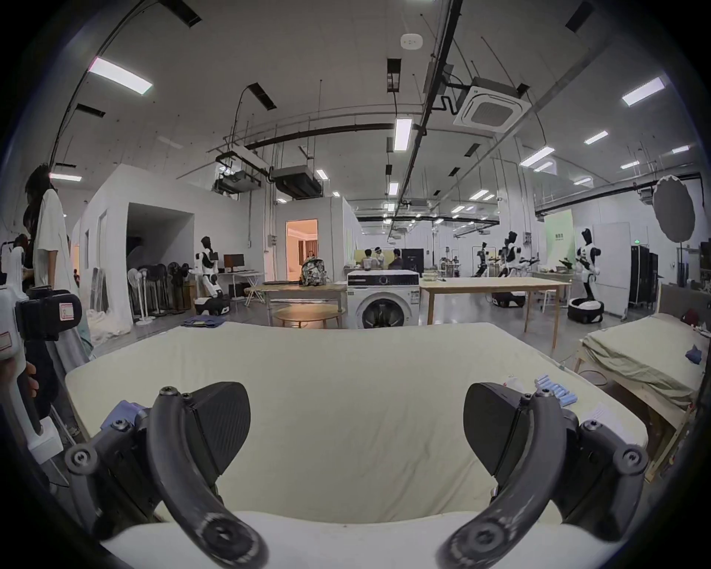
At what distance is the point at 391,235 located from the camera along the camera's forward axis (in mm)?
8394

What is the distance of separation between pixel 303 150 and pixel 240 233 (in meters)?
3.87

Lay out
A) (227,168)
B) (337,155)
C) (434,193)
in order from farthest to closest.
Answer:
(434,193) → (337,155) → (227,168)

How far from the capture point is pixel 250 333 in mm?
1108

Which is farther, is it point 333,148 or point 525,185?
point 333,148

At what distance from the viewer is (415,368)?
2.335 ft

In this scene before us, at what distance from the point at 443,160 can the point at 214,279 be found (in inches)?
355.81

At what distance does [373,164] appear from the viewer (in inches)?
309.69

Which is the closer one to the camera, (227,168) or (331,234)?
(227,168)

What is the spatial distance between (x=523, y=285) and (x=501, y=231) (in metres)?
5.54

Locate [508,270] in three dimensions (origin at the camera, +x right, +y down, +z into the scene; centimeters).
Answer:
(319.9, -30.2, 364.1)

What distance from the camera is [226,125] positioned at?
14.222 ft

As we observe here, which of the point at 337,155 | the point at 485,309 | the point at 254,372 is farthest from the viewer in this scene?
the point at 337,155

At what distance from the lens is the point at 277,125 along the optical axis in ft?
15.95

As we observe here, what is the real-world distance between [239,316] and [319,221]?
412.3 centimetres

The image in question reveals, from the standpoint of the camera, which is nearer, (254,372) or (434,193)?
(254,372)

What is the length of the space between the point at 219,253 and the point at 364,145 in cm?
605.4

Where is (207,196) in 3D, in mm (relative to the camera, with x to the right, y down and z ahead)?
(-3995, -2387, 4440)

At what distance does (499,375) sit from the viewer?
0.57m

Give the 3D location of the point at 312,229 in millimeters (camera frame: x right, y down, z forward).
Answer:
(-1439, -1835, 6804)

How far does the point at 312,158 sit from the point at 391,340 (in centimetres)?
840.2

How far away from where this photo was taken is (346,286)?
5.882ft

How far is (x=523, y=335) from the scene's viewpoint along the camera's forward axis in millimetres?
2137
